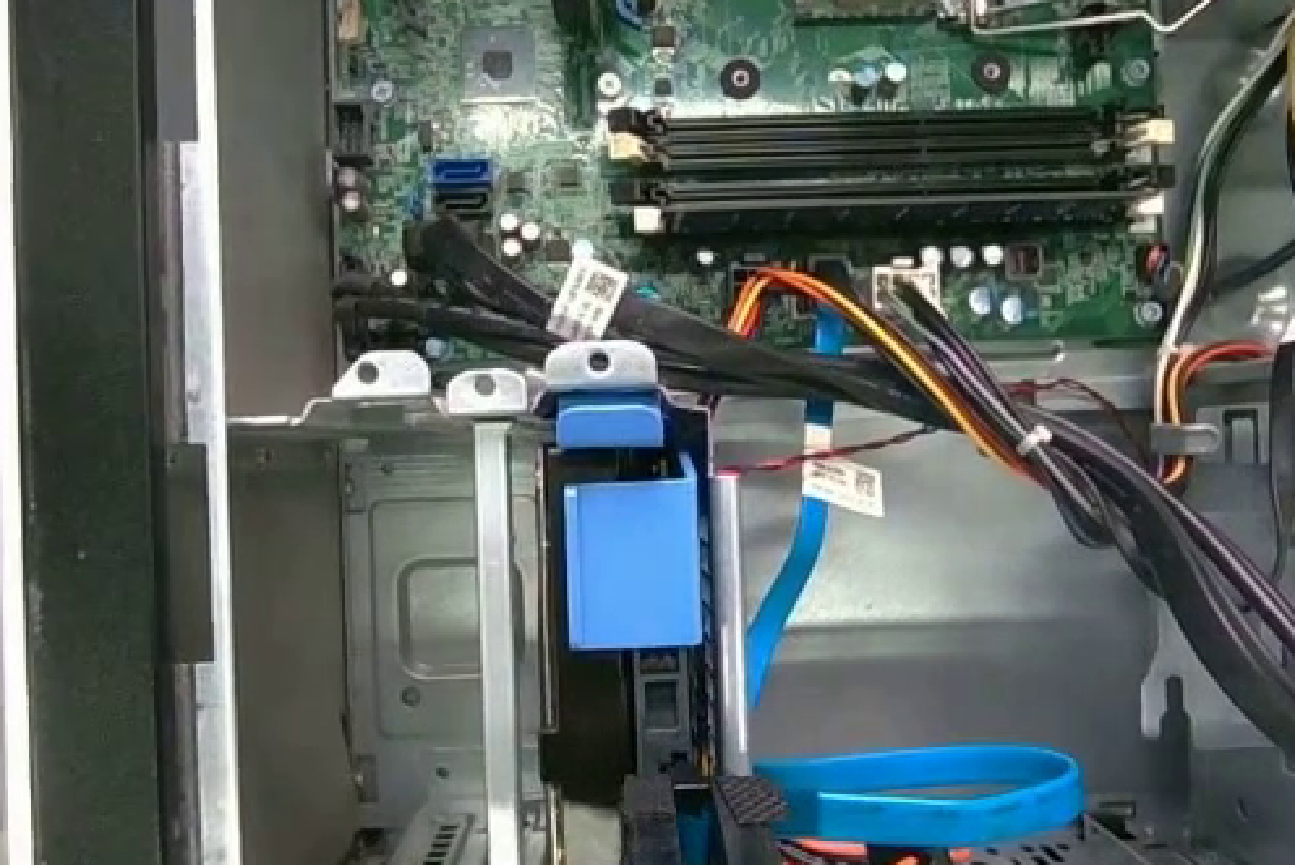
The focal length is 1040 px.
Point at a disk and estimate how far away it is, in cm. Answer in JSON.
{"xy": [630, 555], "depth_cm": 16.3}
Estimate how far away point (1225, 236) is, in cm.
31.7
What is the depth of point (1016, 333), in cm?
30.7
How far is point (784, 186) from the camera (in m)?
0.299
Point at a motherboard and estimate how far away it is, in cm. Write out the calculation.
Pixel: (844, 22)
Edge pixels: (332, 65), (1155, 65)
Size in the image = 1155 − 332 = 823 px
Real size ≈ 24.5 cm
Depth = focal length × real size / size in the image = 1040 × 24.5 / 823 = 31.0 cm
